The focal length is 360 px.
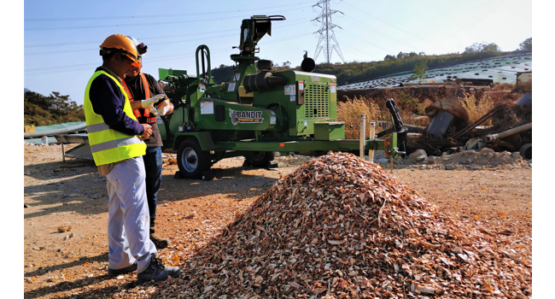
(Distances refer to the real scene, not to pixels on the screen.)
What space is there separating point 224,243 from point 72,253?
188cm

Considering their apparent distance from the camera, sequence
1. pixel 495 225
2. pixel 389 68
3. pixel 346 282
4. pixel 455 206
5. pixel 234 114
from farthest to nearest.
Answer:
1. pixel 389 68
2. pixel 234 114
3. pixel 455 206
4. pixel 495 225
5. pixel 346 282

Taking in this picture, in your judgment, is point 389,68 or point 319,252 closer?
point 319,252

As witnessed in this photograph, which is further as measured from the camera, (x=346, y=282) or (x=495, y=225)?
(x=495, y=225)

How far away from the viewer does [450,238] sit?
3.11 metres

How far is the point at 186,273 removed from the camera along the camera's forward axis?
132 inches

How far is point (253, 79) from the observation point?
8.02 metres

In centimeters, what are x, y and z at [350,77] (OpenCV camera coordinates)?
(765, -756, 3728)

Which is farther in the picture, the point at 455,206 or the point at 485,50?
the point at 485,50

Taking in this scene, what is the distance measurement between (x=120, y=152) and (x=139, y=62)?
1.02 m

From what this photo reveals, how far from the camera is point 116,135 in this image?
10.1 ft

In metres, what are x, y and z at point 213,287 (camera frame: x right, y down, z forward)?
(-0.53, 1.16, 2.99)

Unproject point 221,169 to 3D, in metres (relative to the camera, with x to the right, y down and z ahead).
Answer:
(-1.54, 0.55, 9.77)

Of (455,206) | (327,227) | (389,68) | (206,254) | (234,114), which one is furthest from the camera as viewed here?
(389,68)

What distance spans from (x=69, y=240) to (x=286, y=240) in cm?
307

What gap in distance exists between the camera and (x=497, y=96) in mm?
13797

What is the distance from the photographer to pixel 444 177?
768cm

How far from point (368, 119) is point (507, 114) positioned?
160 inches

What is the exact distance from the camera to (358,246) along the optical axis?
288cm

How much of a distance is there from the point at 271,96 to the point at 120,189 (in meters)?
5.20

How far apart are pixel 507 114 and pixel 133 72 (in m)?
10.9

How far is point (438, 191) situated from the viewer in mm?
6320

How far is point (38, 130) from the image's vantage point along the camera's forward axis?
18.3m
